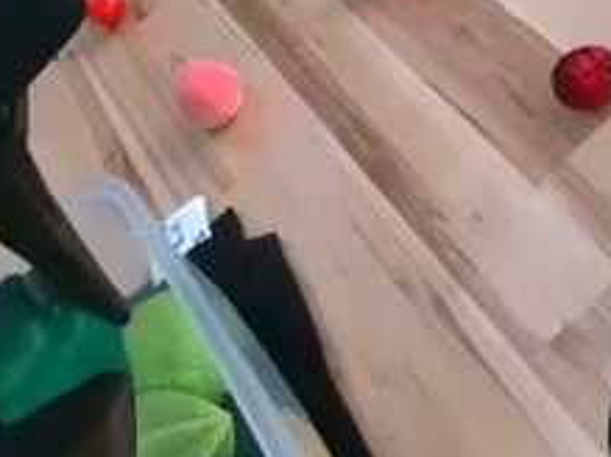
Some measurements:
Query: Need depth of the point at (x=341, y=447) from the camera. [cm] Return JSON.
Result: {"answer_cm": 32.4}
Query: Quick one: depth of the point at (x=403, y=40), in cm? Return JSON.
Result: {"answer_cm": 39.8}
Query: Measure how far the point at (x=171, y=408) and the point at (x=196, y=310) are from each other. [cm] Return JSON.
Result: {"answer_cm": 4.9}
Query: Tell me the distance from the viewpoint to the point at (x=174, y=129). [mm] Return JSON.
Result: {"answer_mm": 461}
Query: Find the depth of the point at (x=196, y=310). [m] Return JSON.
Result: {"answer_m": 0.278}
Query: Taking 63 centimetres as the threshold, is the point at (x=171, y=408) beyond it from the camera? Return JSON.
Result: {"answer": false}
